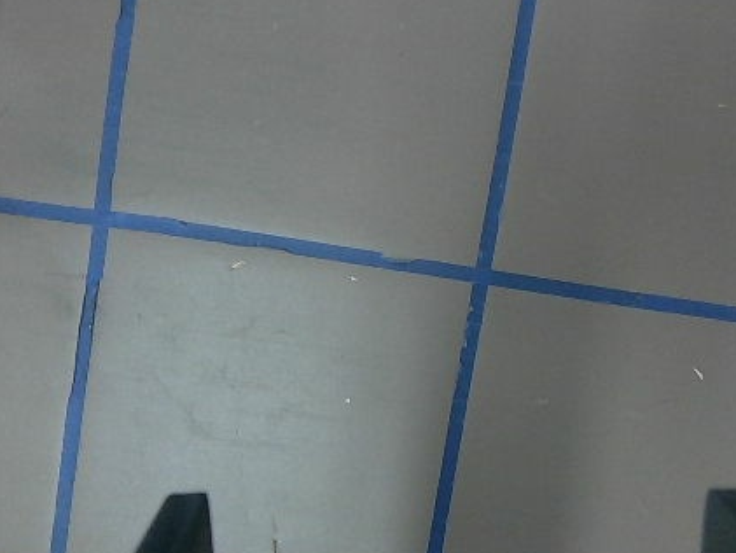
Give me the depth of the spot at pixel [728, 149]. [centimeters] Roughly is fine. Number only. 50
distance from camera to the spot at pixel [194, 153]? [centimeters] Roughly is fine. Number only. 51
I'd like to know the distance between the spot at pixel [53, 482] and the spot at pixel [194, 153]. [centimeters] Roughly is fine. Number only. 23
Estimate the camera's range to the spot at pixel [53, 482]. [centimeters] Roughly is fine. Number only. 52
What's the depth of the spot at pixel [128, 112] in this frame? [centimeters] Roughly is fine. Number only. 51
The spot at pixel [352, 123] and the spot at pixel [212, 261]: distance? [centimeters] Roughly is fine. Number only. 12
what depth is the spot at pixel [212, 261] at
[centimeters] Roughly is fine. Number only. 51
